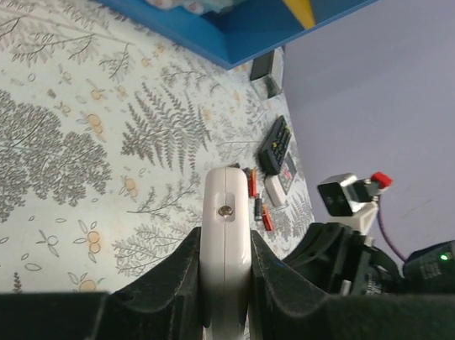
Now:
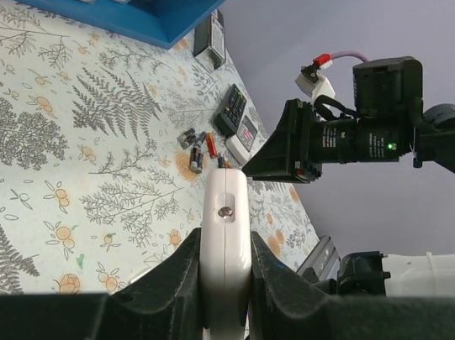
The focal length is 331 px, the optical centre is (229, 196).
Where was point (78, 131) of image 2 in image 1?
[125, 159]
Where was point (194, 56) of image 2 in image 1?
[250, 80]
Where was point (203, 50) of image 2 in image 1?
[261, 77]
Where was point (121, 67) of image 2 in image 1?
[180, 86]
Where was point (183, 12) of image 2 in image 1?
[255, 35]
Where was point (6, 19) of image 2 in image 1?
[74, 17]
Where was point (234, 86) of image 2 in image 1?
[282, 117]
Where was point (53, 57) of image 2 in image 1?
[114, 67]
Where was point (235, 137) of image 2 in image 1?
[276, 177]
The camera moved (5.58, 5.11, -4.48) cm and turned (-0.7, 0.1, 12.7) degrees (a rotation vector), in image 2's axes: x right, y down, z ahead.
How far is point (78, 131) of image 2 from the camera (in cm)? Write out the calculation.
Match in image 1: (125, 159)
Lens distortion: small
Corrected for the turn = (125, 159) rotated by (0.7, -0.1, -12.7) degrees = (118, 179)
Shift in y = 179 - 131 = 48 px
Pixels from centre = 179 - 196 = -17 px
Depth = (focal length * move down - pixels from centre * move ahead) / shift = (331 * 5.11 - (-17) * (-4.48)) / 48 = (1691.41 - 76.16) / 48 = 1615.25 / 48 = 33.7 cm
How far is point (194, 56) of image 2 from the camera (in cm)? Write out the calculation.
Match in image 1: (250, 80)
Lens distortion: small
Corrected for the turn = (250, 80) rotated by (0.7, -0.1, -12.7) degrees = (223, 74)
Shift in x = 223 - 194 = 29 px
Pixels from centre = 223 - 229 = -6 px
Depth = (focal length * move right - pixels from centre * move ahead) / shift = (331 * 5.58 - (-6) * (-4.48)) / 29 = (1846.98 - 26.88) / 29 = 1820.1 / 29 = 62.8 cm
